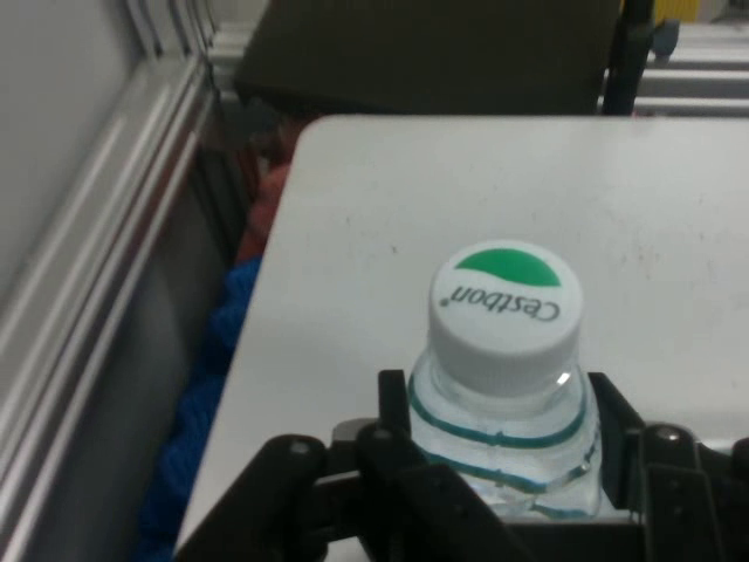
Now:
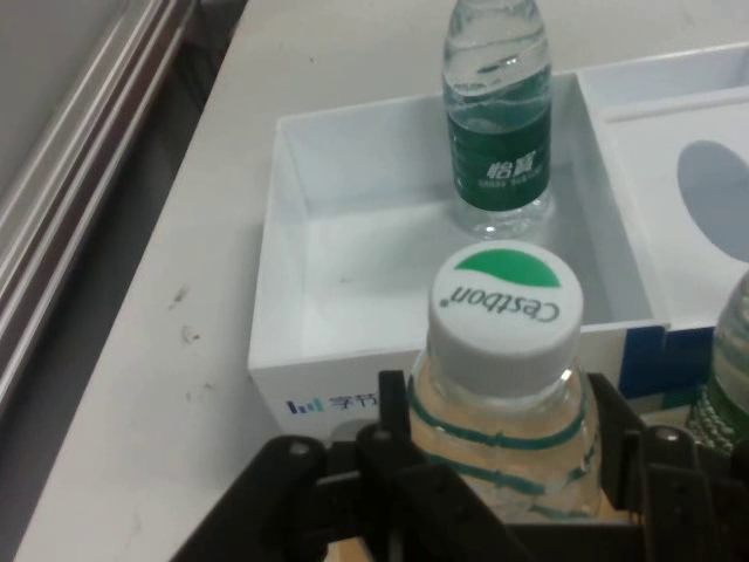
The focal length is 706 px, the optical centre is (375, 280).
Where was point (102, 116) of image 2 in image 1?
[92, 274]
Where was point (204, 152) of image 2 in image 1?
[248, 395]
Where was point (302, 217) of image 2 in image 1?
out of view
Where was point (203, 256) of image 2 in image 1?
out of view
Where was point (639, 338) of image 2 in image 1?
out of view
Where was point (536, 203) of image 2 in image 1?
out of view
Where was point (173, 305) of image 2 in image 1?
out of view
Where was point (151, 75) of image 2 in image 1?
[157, 202]
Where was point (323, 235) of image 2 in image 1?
out of view
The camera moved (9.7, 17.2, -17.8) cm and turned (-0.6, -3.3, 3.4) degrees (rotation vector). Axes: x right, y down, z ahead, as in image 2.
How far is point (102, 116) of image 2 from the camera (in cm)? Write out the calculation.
Match in image 1: (92, 274)
Lens distortion: small
Corrected for the turn = (92, 274) rotated by (0.6, 3.3, -3.4) degrees = (138, 282)
Parallax in y = 282 − 116 = 166 px
Pixels from centre = 282 − 280 = 2 px
Depth = (focal length × move down − pixels from centre × move ahead) / parallax = (706 × 17.2 − 2 × (-17.8)) / 166 = (12143.2 − (-35.6)) / 166 = 12178.8 / 166 = 73.4 cm
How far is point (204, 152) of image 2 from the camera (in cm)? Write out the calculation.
Match in image 1: (248, 395)
Lens distortion: small
Corrected for the turn = (248, 395) rotated by (0.6, 3.3, -3.4) degrees = (296, 393)
Parallax in y = 393 − 152 = 241 px
Pixels from centre = 393 − 280 = 113 px
Depth = (focal length × move down − pixels from centre × move ahead) / parallax = (706 × 17.2 − 113 × (-17.8)) / 241 = (12143.2 − (-2011.4)) / 241 = 14154.6 / 241 = 58.7 cm
